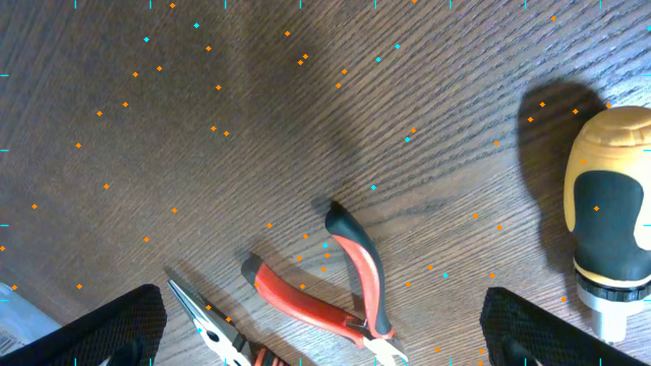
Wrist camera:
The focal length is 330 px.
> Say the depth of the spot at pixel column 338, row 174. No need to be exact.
Roughly 153 mm.
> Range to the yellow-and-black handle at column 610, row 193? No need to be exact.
Roughly 107 mm.
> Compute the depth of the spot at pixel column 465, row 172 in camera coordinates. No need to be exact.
Roughly 141 mm.
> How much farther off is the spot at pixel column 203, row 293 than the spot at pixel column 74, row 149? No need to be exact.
Roughly 32 mm.
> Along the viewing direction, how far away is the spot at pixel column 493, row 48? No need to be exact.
Roughly 118 mm.
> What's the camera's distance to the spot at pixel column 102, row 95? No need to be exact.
Roughly 159 mm.
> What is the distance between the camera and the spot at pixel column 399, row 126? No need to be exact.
Roughly 138 mm.
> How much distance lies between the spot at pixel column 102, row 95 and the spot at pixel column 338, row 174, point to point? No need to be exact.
Roughly 121 mm.
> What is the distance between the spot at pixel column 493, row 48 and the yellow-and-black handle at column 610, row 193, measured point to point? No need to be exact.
Roughly 63 mm.
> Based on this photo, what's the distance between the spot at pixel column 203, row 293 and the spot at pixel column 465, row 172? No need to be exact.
Roughly 171 mm.
